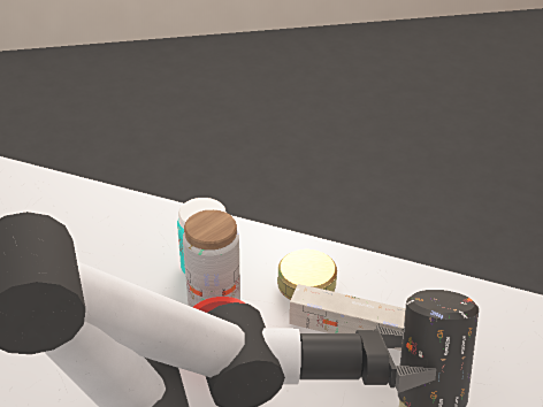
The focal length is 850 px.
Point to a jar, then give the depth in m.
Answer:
(211,256), 1.102 m

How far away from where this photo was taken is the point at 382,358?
3.179 feet

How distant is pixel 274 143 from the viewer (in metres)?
2.941

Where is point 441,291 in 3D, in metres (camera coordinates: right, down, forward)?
(0.207, 0.107, 1.028)

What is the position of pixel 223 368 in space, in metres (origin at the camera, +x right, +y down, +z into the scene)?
(-0.052, 0.182, 0.942)

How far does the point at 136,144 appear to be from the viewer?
2926 mm

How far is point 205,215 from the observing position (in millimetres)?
1131

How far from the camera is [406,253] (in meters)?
2.512

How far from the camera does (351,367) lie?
0.983 m

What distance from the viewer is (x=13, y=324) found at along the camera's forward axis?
73.3 centimetres

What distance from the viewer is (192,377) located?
1101mm
